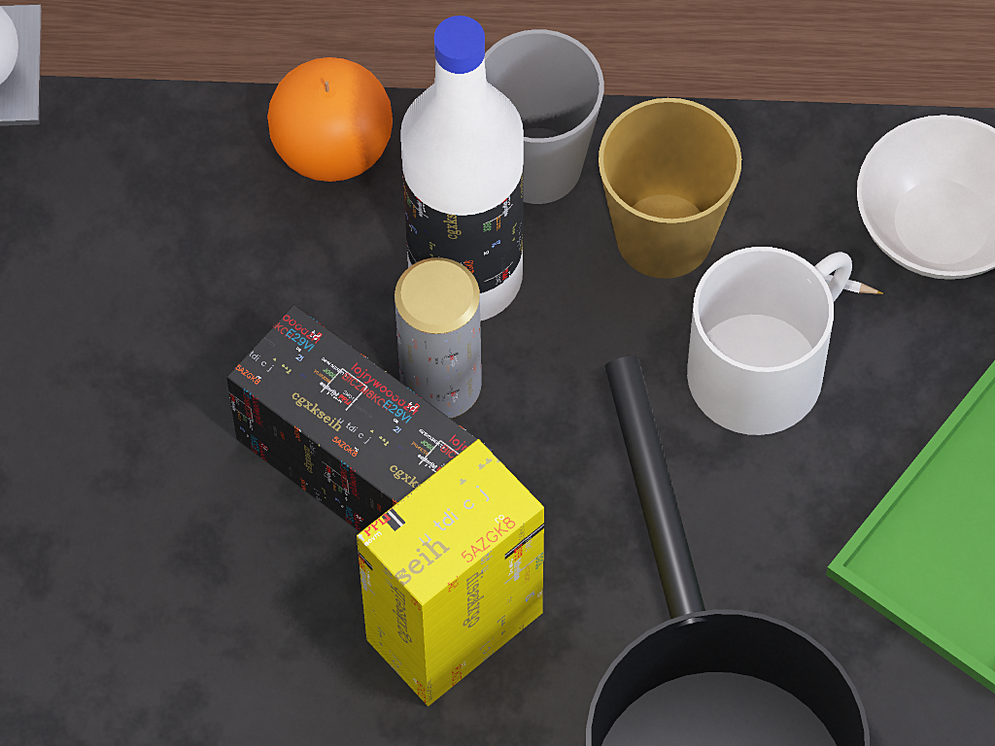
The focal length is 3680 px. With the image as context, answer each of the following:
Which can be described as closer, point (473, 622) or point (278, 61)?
point (473, 622)

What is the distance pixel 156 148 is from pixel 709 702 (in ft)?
1.776

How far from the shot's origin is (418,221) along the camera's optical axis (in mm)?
2327

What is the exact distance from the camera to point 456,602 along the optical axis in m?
2.199

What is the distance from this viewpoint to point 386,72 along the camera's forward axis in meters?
3.479

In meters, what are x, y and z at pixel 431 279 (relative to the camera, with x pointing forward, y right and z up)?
(2.291, -0.041, 0.058)

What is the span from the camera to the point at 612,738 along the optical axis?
2296 mm

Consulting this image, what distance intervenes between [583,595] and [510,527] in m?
0.177

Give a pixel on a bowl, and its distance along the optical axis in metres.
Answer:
(933, 196), 2.463 metres

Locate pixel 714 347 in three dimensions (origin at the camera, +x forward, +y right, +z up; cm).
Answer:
(231.4, 13.7, 1.6)

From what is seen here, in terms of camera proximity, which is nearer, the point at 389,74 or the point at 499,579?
the point at 499,579

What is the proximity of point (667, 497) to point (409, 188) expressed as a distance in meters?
0.253

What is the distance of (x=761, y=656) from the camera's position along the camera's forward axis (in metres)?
2.281

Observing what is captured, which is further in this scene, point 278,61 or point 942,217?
point 278,61

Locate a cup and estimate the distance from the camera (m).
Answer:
(549, 105), 2.464 m

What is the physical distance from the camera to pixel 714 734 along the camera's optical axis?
2.297 m

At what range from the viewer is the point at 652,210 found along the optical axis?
2.459 metres

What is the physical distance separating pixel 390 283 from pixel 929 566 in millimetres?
403

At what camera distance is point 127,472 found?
7.813 ft
